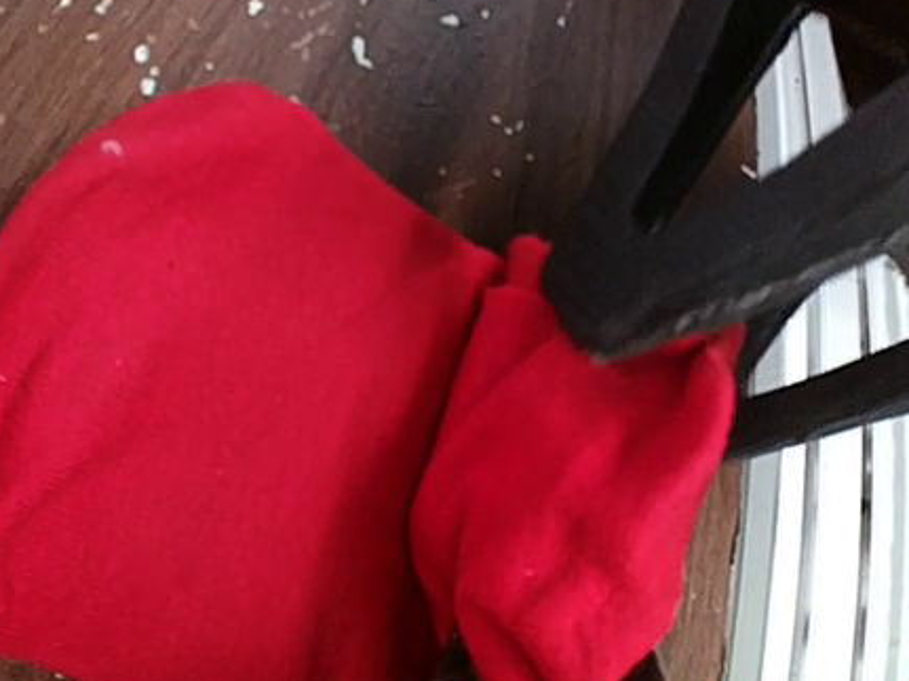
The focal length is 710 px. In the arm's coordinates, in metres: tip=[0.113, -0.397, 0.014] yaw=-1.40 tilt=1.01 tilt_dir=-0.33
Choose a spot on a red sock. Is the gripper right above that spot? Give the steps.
Red sock: at (205, 407)
Spot straight below the gripper: (498, 612)
Offset right in the image ≈ -0.049 m
Offset up in the image ≈ 0.026 m
Image right, in the arm's axes = (cos(yaw), sin(yaw)) = (cos(-1.40), sin(-1.40)) = (0.170, -0.985)
Image up, in the arm's axes = (-sin(yaw), cos(yaw)) = (0.985, 0.170)
Move = offset right · image right + offset up · image up = -0.049 · (0.170, -0.985) + 0.026 · (0.985, 0.170) = (0.017, 0.053) m
Goal = tip + move = (0.113, -0.397) + (0.017, 0.053) = (0.130, -0.344) m
Distance to move = √(0.017² + 0.053²) = 0.056 m
Lined up (within 0.02 m)? 0.056 ≥ 0.02, so no
